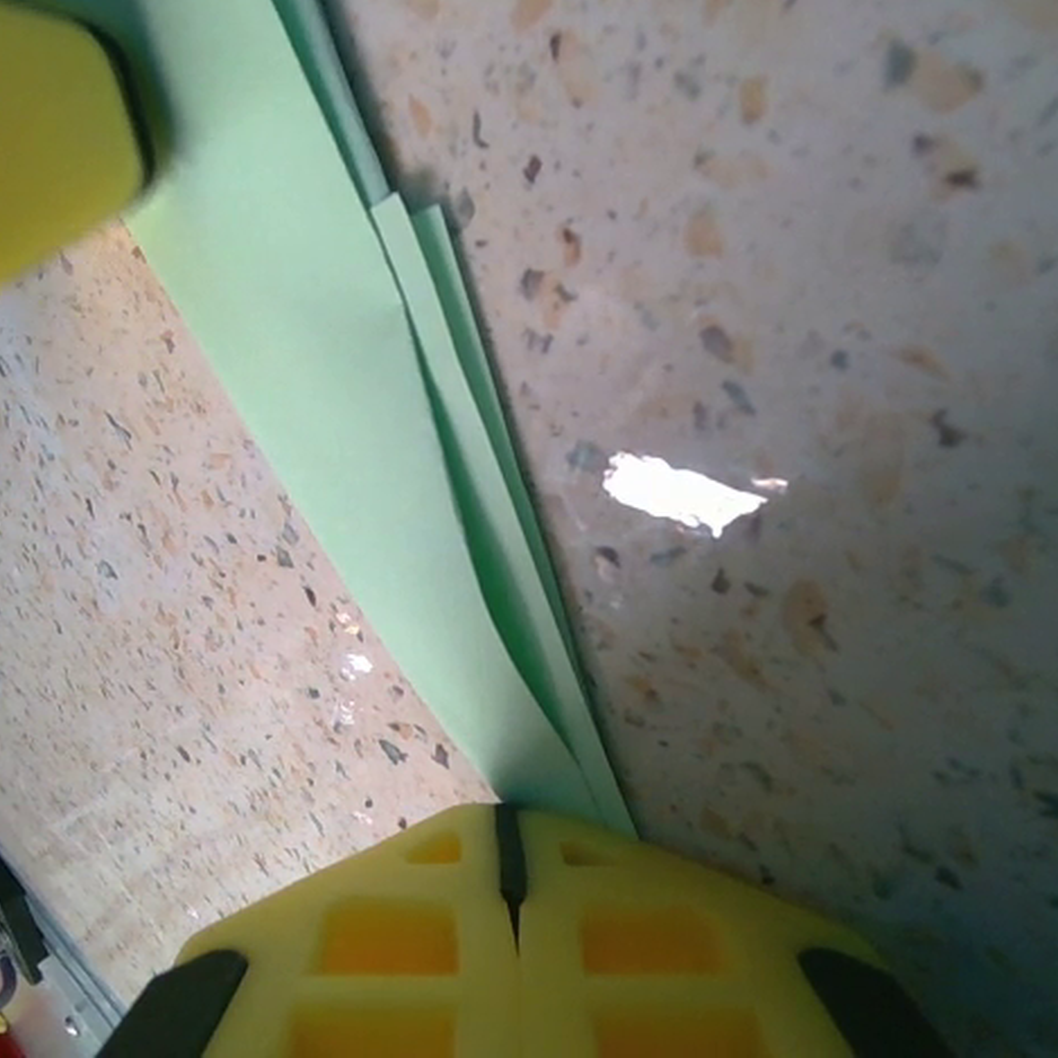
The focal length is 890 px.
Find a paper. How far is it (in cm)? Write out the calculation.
Location: (515, 589)
Edge pixels: (375, 208), (575, 756)
Apparent size = sqrt((575 - 375)^2 + (756 - 208)^2) = 583 px
Actual size: about 5.1 cm
Depth = focal length * actual size / apparent size = 890 * 5.1 / 583 = 7.8 cm
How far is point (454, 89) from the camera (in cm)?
6.3
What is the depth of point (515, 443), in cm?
7.2
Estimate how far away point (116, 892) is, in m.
0.25
